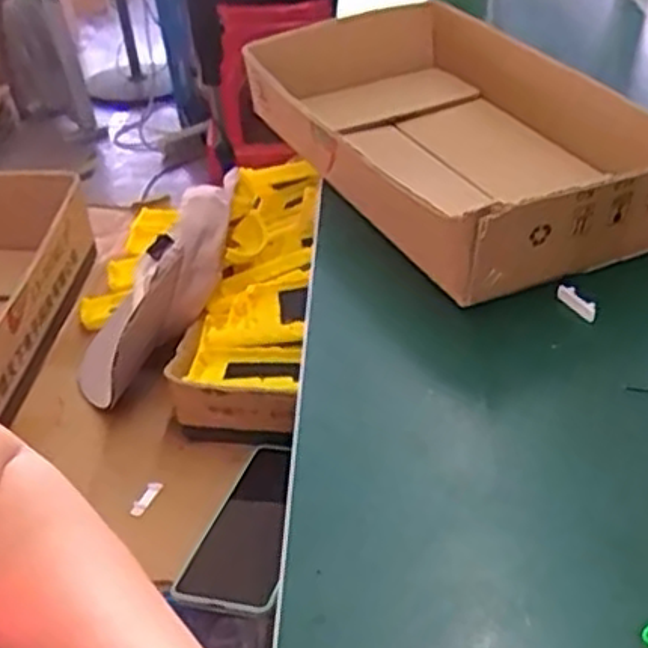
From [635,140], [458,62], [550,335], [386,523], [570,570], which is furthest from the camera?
[458,62]

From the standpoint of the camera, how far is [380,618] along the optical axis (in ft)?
1.244

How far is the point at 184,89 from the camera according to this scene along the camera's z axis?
2.780 meters

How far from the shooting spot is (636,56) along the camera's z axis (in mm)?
1033

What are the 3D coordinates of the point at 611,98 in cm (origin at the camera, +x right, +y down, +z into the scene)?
(24.1, -18.9, 70.5)

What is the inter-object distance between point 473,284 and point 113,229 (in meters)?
0.616

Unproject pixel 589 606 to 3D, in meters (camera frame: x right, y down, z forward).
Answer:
(0.123, 0.131, 0.372)

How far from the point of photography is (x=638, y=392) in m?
0.491

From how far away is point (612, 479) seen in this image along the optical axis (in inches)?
17.17

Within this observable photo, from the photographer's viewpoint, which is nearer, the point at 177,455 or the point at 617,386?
the point at 617,386

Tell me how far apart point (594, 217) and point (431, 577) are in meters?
0.289

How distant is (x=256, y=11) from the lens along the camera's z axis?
7.236 feet

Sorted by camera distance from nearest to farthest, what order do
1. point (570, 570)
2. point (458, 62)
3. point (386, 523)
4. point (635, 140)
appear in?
point (570, 570), point (386, 523), point (635, 140), point (458, 62)

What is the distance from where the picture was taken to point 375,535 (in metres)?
0.424

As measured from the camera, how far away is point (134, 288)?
2.971ft

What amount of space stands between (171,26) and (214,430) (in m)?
2.243

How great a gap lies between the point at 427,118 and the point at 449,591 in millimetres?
569

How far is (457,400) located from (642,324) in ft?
0.462

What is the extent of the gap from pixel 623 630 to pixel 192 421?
0.458 metres

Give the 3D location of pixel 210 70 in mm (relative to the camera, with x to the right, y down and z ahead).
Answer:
(-219, -499, 1780)

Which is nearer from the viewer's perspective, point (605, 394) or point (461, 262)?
point (605, 394)

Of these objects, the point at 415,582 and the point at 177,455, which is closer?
the point at 415,582

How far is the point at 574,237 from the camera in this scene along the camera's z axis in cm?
56.7
